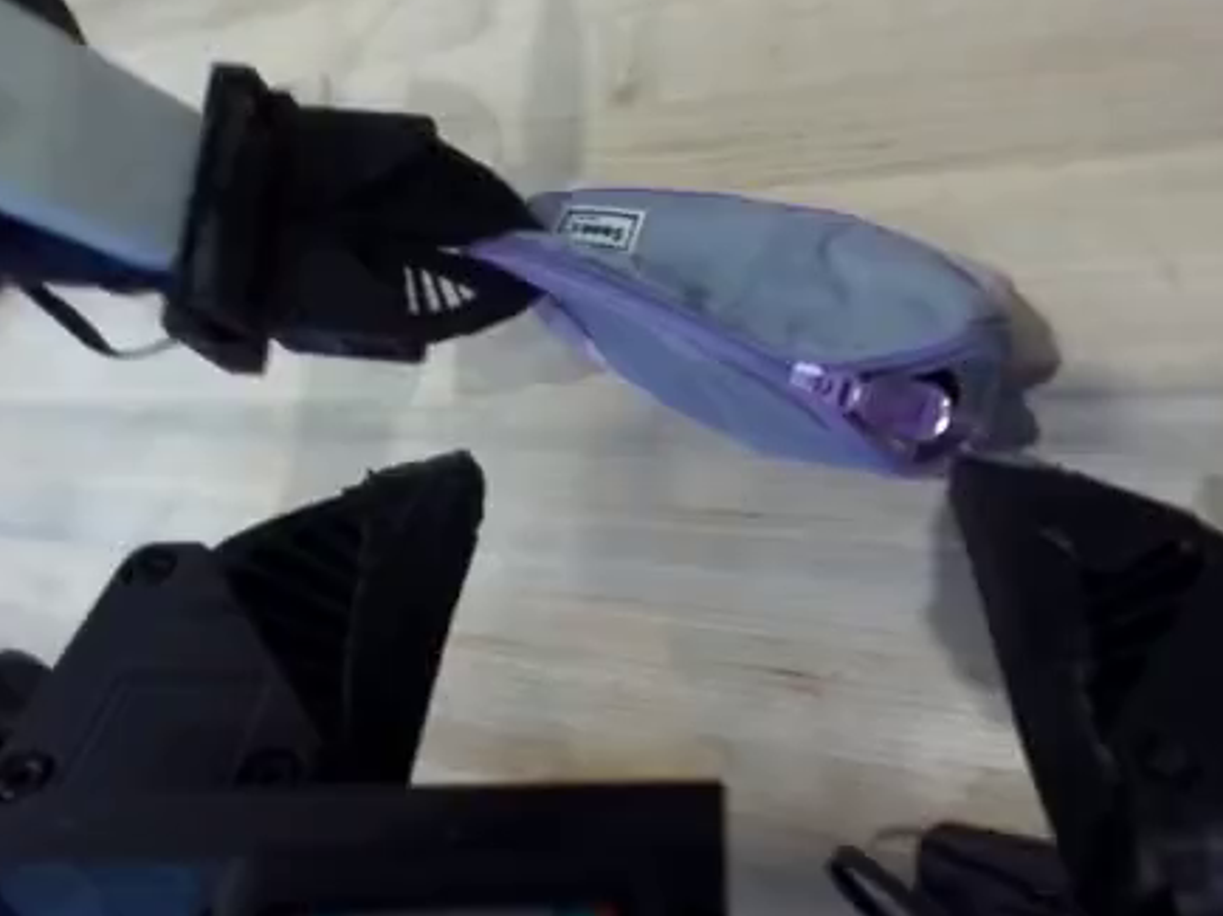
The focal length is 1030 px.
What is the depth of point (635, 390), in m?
0.460
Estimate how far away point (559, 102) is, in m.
0.496
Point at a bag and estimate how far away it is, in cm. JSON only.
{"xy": [798, 328], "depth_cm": 34.7}
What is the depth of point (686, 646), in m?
0.435
